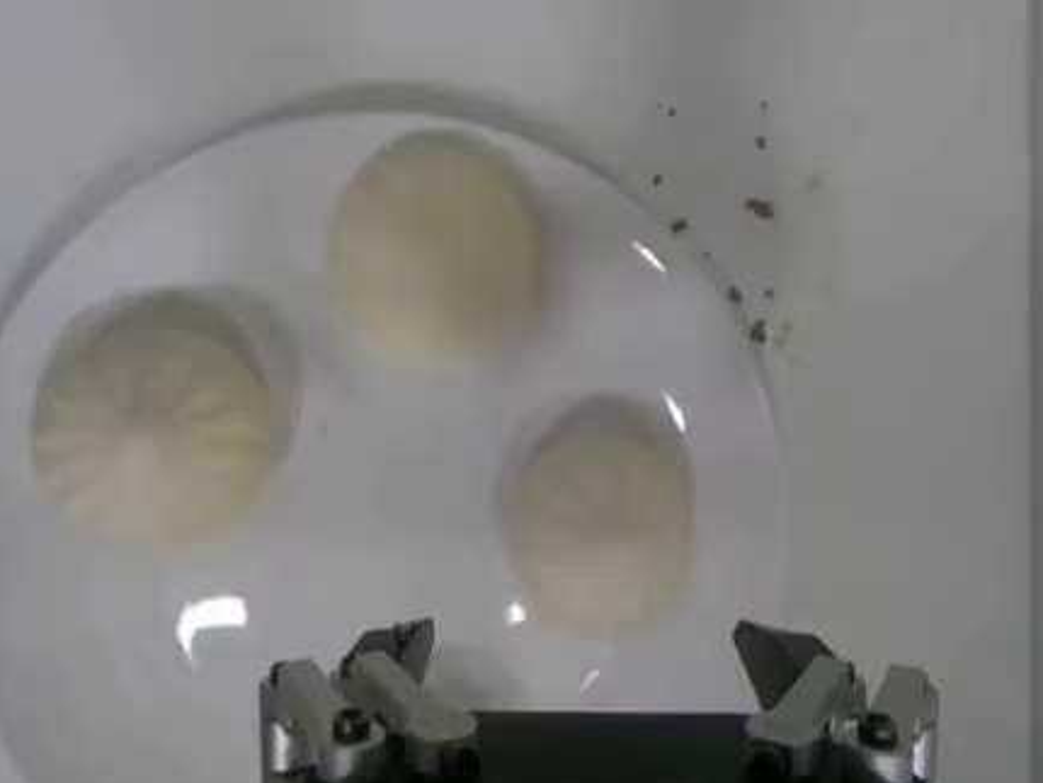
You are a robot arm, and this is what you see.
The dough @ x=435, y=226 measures 8.1 cm across.
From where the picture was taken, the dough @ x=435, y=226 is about 30.7 cm away.
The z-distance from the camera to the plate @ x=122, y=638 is 29.8 cm.
